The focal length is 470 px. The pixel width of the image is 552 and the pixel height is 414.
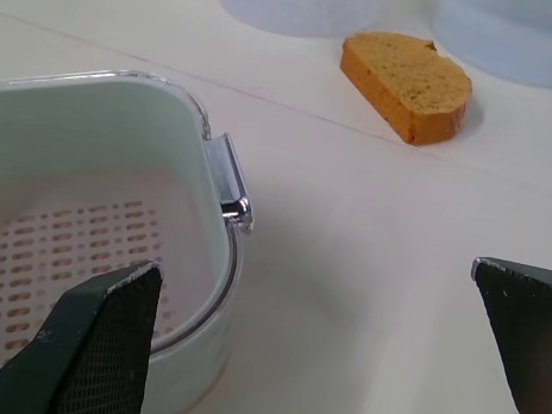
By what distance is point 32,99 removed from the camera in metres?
0.204

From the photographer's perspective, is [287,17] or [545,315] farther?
[287,17]

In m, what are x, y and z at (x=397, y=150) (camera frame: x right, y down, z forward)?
(0.078, -0.036, 0.300)

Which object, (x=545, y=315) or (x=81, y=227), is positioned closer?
(x=545, y=315)

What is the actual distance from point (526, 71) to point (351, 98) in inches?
5.94

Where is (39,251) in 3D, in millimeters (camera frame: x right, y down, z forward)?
(-112, 21, 219)

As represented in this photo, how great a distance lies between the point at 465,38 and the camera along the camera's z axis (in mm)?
382

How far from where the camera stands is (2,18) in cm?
39.1

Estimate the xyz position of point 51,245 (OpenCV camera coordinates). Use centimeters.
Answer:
(-10.7, 1.8, 22.1)

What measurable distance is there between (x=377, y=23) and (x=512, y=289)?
0.378 m

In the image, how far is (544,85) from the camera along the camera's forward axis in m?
0.361

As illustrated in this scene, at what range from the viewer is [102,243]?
0.222 m

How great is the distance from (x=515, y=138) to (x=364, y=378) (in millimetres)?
213

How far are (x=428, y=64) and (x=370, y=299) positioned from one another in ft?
0.639

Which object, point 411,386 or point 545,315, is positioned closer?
point 545,315

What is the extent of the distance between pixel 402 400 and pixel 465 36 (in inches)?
12.23

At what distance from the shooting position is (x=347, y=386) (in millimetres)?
183

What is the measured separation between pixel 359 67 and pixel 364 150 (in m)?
0.071

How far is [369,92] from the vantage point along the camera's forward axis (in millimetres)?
330

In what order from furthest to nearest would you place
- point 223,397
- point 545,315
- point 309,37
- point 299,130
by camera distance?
1. point 309,37
2. point 299,130
3. point 223,397
4. point 545,315

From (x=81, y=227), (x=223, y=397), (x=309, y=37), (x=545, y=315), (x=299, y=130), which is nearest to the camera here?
(x=545, y=315)

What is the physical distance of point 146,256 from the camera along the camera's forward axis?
21.7 cm

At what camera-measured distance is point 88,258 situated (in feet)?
0.712
